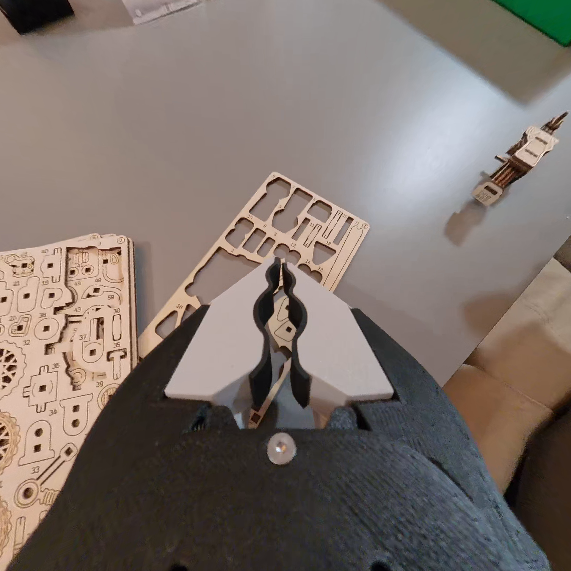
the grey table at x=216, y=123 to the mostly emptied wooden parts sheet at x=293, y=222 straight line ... 11.8 centimetres.
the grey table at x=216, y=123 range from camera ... 21.1 centimetres.
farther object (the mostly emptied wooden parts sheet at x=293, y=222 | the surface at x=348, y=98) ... The surface at x=348, y=98.
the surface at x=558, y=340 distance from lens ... 24.2 centimetres.
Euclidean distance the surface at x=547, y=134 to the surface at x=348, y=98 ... 16.0 centimetres.
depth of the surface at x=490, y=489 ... 4.8 centimetres.
